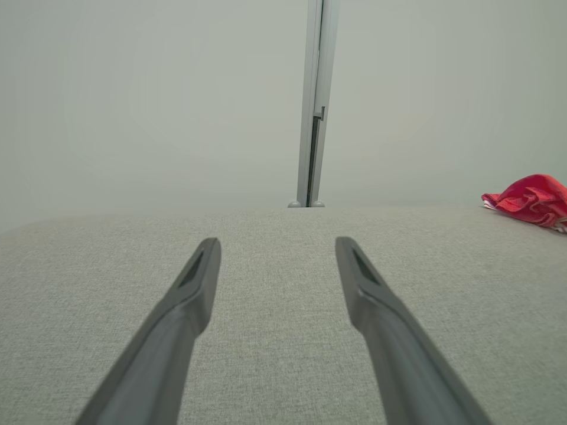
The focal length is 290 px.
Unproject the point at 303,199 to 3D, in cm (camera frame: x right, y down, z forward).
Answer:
(5.9, -4.0, 87.2)

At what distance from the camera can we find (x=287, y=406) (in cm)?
19.1

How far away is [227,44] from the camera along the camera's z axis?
678mm

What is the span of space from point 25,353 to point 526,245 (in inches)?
22.87

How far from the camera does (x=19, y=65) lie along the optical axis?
63.7 centimetres

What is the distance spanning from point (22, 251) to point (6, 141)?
535mm

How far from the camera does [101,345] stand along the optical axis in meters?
0.23

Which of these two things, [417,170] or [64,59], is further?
[417,170]

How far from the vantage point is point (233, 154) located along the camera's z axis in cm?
78.7

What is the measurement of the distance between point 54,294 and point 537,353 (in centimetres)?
45.1

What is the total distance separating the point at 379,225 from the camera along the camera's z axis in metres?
0.44

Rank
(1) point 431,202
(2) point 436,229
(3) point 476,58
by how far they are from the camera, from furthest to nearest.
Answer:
(1) point 431,202 > (3) point 476,58 > (2) point 436,229

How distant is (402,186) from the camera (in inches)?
34.41

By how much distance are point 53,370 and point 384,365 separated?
0.846 feet

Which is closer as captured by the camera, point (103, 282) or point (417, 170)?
point (103, 282)

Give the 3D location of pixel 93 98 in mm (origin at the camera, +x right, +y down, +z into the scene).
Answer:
(-451, -270, 688)

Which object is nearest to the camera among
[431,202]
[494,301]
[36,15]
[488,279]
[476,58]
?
[494,301]

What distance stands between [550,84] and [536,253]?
691 millimetres

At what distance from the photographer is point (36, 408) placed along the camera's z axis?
0.601 feet

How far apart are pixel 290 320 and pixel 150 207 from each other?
2.255 ft

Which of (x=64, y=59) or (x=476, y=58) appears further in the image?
(x=476, y=58)

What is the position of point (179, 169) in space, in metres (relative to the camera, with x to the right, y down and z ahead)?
(-0.280, -0.115, 0.786)

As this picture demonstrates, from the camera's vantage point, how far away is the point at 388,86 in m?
0.75
